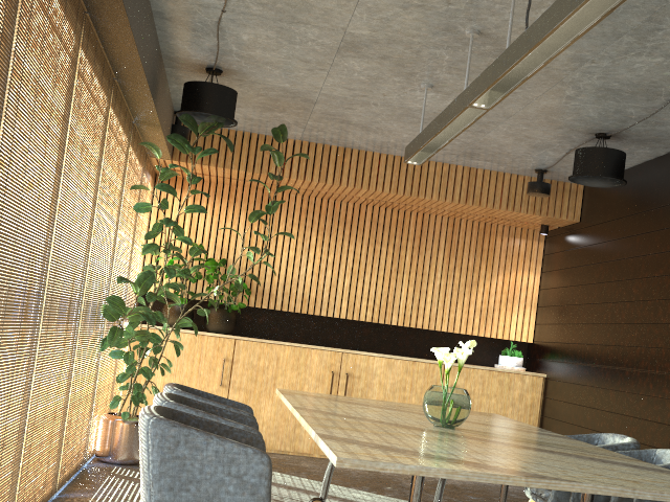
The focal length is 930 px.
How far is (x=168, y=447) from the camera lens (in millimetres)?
4143

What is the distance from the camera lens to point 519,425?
6.51 metres

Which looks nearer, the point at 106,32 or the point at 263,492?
the point at 263,492

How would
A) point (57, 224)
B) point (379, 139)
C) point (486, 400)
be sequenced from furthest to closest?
1. point (486, 400)
2. point (379, 139)
3. point (57, 224)

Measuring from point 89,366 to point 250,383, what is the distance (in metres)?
3.15

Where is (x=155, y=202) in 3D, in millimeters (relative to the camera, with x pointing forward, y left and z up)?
(11167, 2130, 572)

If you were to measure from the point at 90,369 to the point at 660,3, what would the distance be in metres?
5.10

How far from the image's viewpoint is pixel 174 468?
4.14 meters

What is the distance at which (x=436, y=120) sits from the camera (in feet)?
21.6

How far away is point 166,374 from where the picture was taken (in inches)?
411

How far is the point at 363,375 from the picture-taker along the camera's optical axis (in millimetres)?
10694

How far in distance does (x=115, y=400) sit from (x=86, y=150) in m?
3.09

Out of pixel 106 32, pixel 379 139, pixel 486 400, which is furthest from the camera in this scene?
pixel 486 400

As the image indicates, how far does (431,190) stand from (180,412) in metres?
6.19

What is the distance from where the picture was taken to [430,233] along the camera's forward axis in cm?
1155

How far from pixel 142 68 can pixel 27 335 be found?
2340 mm

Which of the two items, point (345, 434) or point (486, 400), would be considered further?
point (486, 400)

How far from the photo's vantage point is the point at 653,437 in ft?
26.4

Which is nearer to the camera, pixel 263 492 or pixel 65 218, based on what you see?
pixel 263 492

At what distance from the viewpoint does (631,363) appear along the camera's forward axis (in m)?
8.72

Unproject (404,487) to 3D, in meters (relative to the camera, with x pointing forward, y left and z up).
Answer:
(9.06, -0.69, -2.35)

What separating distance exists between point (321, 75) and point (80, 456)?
3718mm

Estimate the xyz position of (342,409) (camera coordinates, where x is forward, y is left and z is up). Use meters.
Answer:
(5.95, -0.05, -1.02)
